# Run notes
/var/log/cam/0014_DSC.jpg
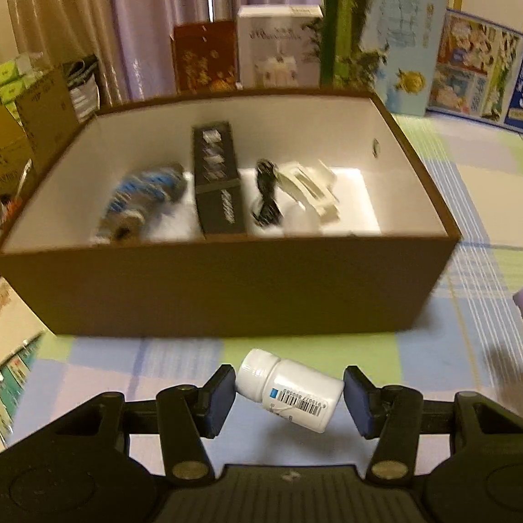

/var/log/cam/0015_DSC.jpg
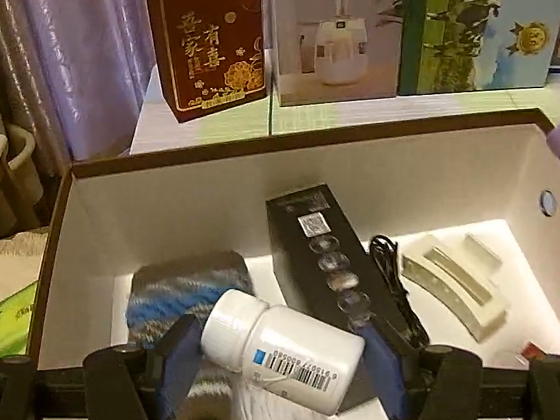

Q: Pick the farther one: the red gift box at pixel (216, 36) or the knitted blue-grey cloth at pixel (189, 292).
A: the red gift box
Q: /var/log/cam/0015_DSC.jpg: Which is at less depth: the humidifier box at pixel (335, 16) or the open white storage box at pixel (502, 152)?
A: the open white storage box
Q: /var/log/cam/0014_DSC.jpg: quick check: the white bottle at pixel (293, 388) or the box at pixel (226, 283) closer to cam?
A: the white bottle
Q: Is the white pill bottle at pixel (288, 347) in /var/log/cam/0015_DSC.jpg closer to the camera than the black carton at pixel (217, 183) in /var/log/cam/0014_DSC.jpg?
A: yes
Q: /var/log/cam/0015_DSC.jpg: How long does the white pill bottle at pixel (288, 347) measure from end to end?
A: 46 mm
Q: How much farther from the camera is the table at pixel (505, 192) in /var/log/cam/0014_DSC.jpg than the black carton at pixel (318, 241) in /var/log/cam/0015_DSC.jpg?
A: 117 mm
